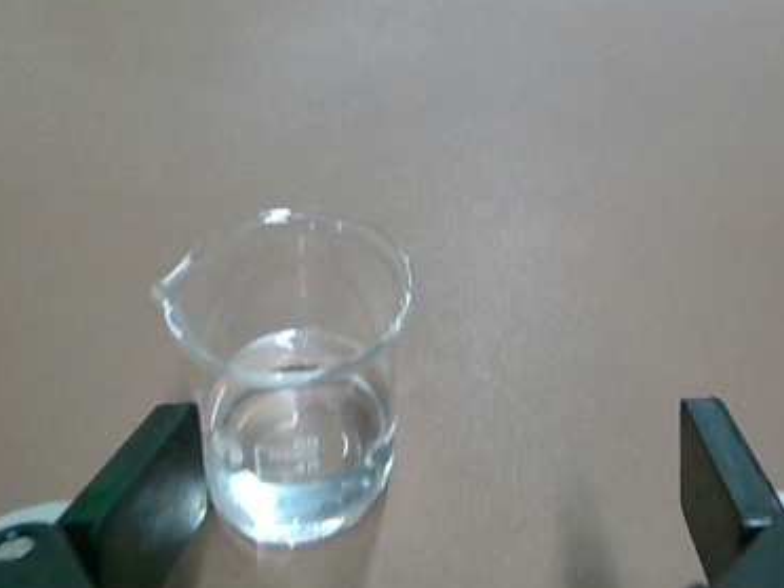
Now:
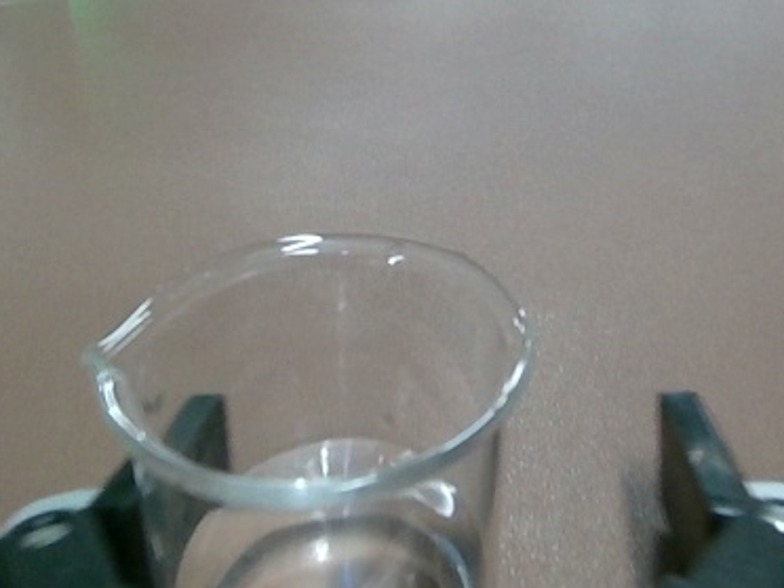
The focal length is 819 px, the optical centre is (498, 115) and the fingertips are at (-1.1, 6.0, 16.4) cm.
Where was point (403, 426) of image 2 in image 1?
[343, 323]
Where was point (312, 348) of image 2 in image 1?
[285, 270]
